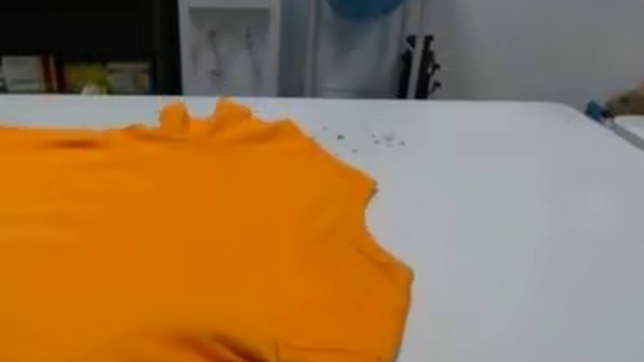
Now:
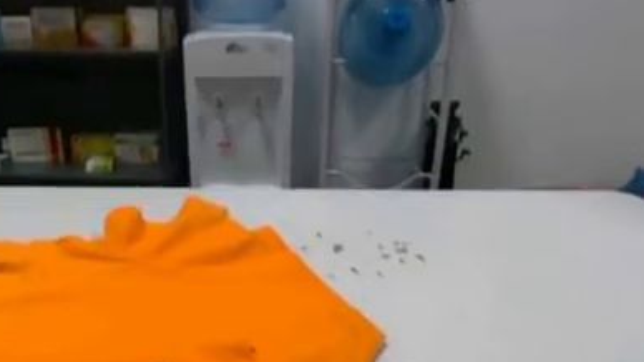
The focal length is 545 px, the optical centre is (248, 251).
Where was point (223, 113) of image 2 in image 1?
[215, 43]
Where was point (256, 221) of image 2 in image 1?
[275, 117]
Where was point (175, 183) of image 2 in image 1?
hidden
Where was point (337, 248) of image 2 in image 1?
[340, 137]
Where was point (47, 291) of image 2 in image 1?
[129, 160]
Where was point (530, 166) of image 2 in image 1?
[495, 100]
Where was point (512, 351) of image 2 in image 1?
[465, 193]
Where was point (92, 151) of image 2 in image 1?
[86, 80]
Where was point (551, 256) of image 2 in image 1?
[498, 142]
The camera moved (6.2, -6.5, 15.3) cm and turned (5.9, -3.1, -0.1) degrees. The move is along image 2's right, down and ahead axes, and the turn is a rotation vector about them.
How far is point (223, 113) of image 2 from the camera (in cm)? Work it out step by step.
Match in image 1: (215, 43)
Lens distortion: small
With the camera's turn undone = (215, 43) rotated by (-5.9, 3.1, 0.1) degrees = (245, 105)
Shift in x = 245 − 223 = 22 px
Pixels from centre = 245 − 248 = -3 px
Depth = (focal length × move right − pixels from centre × move ahead) / shift = (545 × 6.2 − (-3) × 15.3) / 22 = (3379 − (-45.9)) / 22 = 3424.9 / 22 = 155.7 cm
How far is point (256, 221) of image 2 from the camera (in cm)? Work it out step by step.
Match in image 1: (275, 117)
Lens distortion: small
With the camera's turn undone = (275, 117) rotated by (-5.9, 3.1, 0.1) degrees = (304, 175)
Shift in x = 304 − 256 = 48 px
Pixels from centre = 304 − 248 = 56 px
Depth = (focal length × move right − pixels from centre × move ahead) / shift = (545 × 6.2 − 56 × 15.3) / 48 = (3379 − 856.8) / 48 = 2522.2 / 48 = 52.5 cm
